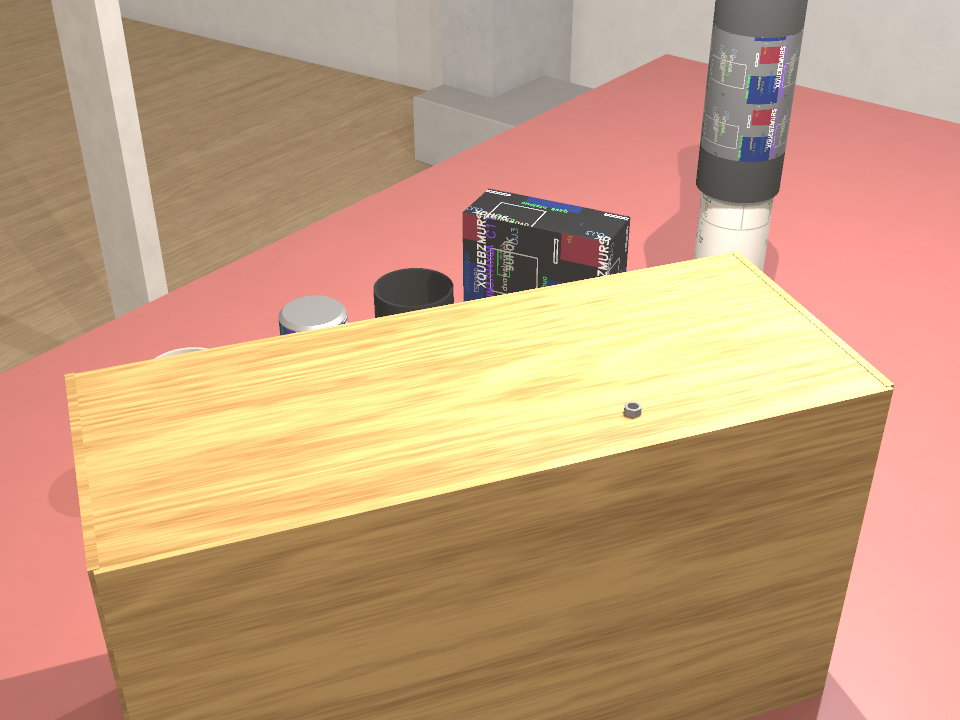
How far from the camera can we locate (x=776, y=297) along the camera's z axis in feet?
2.719

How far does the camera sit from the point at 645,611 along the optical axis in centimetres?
76.2

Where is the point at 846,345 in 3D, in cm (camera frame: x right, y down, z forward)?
(24.3, -1.0, 77.4)

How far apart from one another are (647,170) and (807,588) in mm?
991

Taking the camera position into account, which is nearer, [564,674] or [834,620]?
[564,674]

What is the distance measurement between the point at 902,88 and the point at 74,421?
2.919m

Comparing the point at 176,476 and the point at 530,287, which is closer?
the point at 176,476

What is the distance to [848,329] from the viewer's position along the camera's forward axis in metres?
1.330

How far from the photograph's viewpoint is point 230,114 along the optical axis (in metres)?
3.900

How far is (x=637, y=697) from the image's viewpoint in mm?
808

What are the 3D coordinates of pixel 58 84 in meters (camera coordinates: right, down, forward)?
(-1.498, -0.979, 4.146)

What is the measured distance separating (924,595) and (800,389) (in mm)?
346

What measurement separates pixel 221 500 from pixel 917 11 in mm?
2893

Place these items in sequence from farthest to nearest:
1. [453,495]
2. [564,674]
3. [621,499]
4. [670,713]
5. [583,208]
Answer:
[583,208]
[670,713]
[564,674]
[621,499]
[453,495]

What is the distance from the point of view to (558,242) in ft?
3.570

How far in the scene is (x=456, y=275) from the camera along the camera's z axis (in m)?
1.438

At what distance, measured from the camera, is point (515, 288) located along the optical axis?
1.136m

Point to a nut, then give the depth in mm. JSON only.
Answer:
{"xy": [632, 409], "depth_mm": 706}
